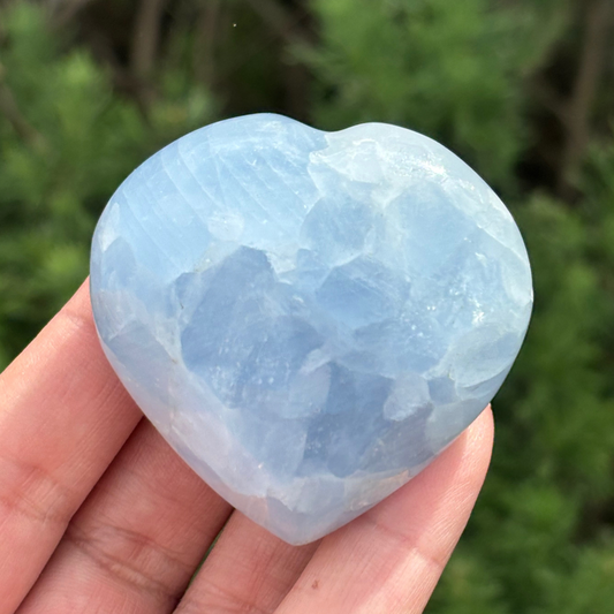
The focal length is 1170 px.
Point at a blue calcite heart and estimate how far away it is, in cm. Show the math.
Pixel: (309, 308)
Edges: (91, 280), (523, 335)
Size in the image = sqrt((523 - 91)^2 + (335 - 280)^2) = 435 px
Real size: about 6.0 cm
Distance from the camera = focal length * real size / size in the image = 1170 * 6.0 / 435 = 16.1 cm
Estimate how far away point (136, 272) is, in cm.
16.2
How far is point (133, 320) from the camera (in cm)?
16.3
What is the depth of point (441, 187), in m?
0.163
